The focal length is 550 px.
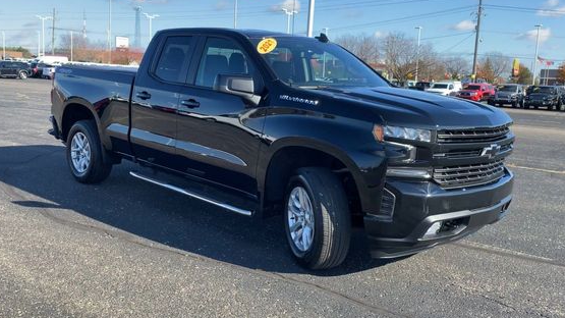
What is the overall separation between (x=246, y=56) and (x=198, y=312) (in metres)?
2.38

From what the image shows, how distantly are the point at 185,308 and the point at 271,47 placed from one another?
2.51 meters

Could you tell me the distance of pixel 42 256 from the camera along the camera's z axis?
4495 mm

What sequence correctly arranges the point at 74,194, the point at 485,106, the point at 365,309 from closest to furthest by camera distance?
the point at 365,309
the point at 485,106
the point at 74,194

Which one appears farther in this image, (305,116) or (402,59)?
(402,59)

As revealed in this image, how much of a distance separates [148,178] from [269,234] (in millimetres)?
1532

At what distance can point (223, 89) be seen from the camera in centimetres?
467

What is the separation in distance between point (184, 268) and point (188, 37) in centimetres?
254

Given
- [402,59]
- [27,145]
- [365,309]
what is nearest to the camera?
[365,309]

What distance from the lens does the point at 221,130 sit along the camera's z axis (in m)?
5.01

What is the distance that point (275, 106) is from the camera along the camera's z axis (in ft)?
15.0

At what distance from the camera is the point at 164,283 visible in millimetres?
4045

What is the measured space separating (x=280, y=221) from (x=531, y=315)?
2.68m

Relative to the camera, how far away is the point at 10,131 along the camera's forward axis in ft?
38.5

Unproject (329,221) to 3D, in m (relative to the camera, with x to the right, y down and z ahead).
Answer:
(0.35, 0.46, 4.13)

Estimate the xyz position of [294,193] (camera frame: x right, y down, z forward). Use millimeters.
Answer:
(99, 279, 4554)

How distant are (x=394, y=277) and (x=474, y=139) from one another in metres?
1.24

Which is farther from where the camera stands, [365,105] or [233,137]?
[233,137]

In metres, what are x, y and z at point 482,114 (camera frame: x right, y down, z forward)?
(1.52, -0.34, 4.28)

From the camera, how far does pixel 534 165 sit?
10350 millimetres

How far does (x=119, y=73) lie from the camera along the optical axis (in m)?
6.41

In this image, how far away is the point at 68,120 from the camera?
24.5 ft

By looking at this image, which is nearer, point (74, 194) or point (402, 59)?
point (74, 194)
